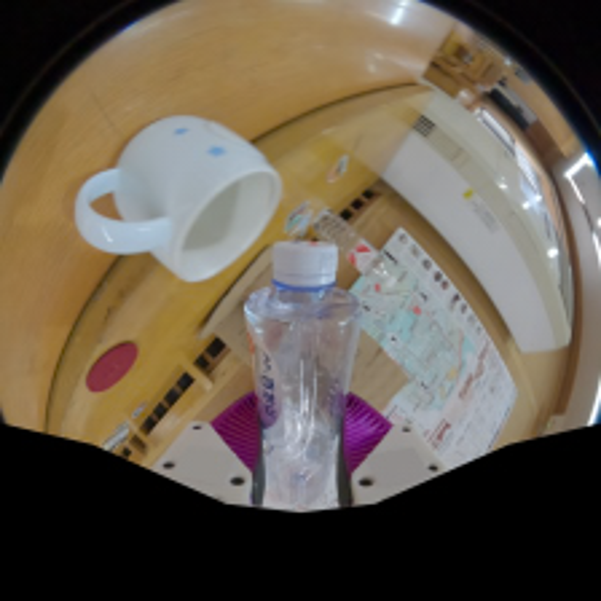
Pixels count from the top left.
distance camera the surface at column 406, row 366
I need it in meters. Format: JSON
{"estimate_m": 0.708}

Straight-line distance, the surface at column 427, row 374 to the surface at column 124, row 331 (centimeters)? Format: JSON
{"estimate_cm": 85.6}

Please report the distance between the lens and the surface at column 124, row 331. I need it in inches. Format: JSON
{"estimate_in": 7.2}

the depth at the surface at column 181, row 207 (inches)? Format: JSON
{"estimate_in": 3.4}

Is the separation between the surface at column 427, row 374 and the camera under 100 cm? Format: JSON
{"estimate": true}

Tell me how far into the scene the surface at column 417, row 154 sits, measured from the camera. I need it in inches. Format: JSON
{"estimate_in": 22.3}

